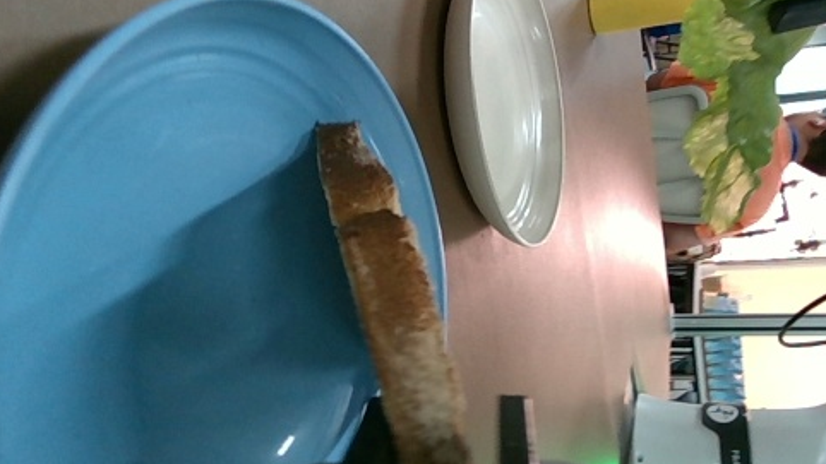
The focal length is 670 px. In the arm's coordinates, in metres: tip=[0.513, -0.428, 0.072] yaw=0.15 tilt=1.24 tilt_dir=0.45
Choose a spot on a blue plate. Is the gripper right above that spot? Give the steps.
Blue plate: pixel (156, 343)
Where the gripper would land: (210, 422)
Offset right in the picture ≈ -0.022 m
Offset up in the picture ≈ 0.023 m
Picture right, in the arm's axes = (cos(yaw), sin(yaw)) = (cos(0.15), sin(0.15)) = (0.989, 0.149)
Picture up, in the arm's axes = (-sin(yaw), cos(yaw)) = (-0.149, 0.989)
Move = offset right × picture right + offset up × picture up = -0.022 × (0.989, 0.149) + 0.023 × (-0.149, 0.989) = (-0.025, 0.019) m
New position = tip + move = (0.513, -0.428) + (-0.025, 0.019) = (0.488, -0.409) m
Length of the move = √((-0.025)² + 0.019²) = 0.031 m
Lined up (within 0.02 m)? 0.031 ≥ 0.02, so no
